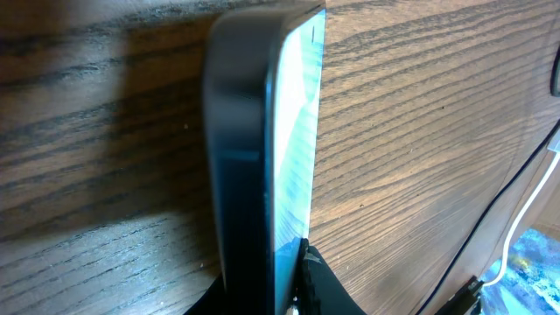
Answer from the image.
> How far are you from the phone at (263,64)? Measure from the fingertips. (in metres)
0.07 metres.
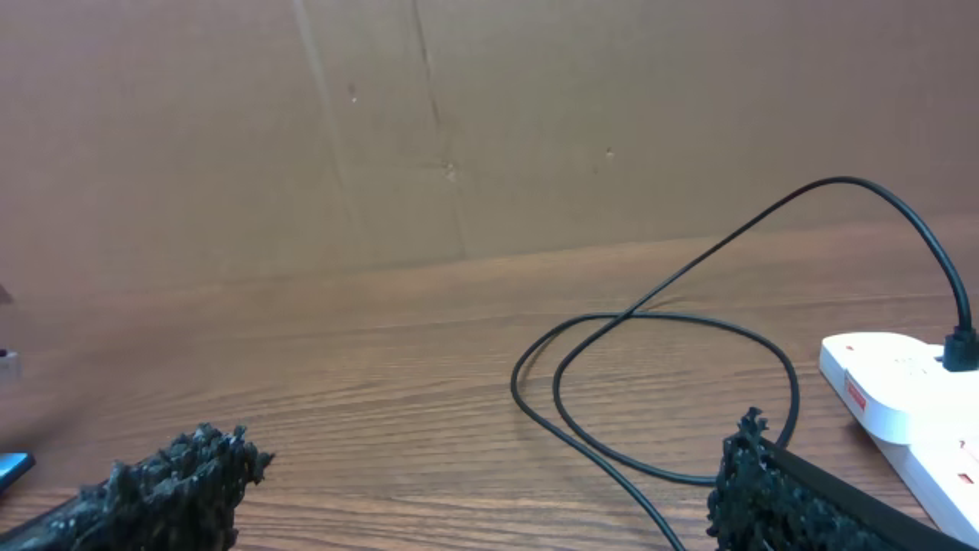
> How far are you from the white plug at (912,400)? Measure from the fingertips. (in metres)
0.27 metres.
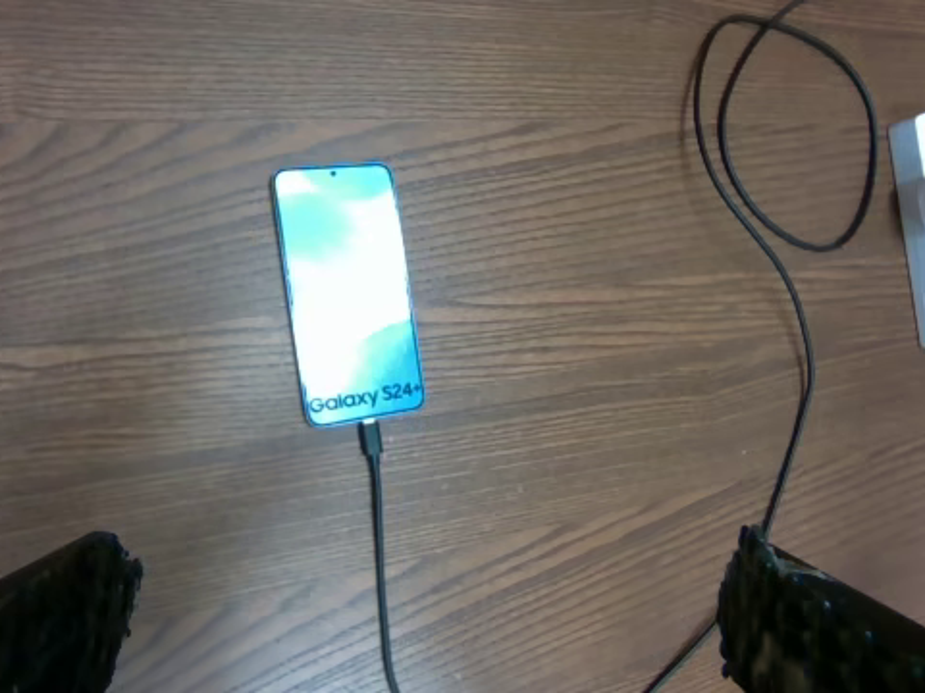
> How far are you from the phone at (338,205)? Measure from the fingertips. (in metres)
0.32 metres.
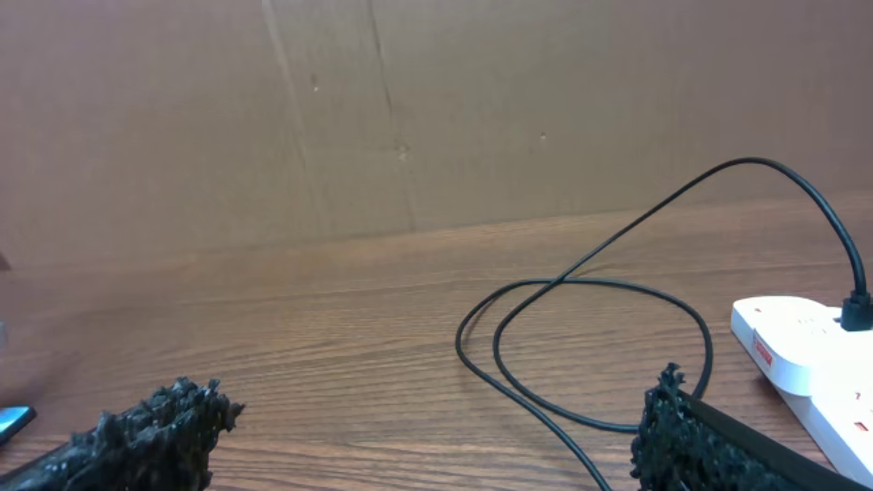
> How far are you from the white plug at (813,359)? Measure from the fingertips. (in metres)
0.27 metres.
